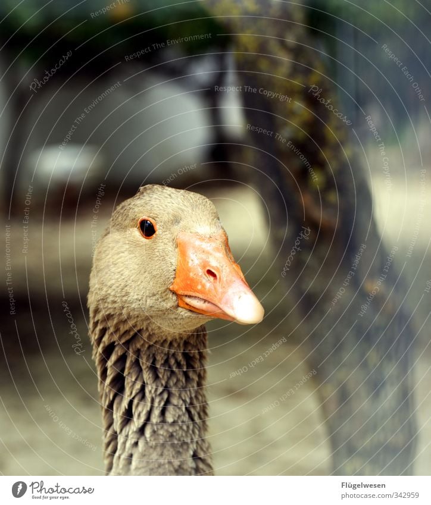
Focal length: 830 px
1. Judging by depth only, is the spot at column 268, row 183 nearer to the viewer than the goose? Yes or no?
No
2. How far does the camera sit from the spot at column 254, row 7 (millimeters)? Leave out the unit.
715
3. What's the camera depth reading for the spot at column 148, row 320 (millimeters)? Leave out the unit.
635
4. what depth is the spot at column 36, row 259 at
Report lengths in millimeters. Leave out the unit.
837
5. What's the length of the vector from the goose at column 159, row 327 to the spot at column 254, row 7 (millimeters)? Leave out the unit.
289
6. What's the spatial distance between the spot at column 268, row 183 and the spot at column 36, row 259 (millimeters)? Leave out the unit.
248
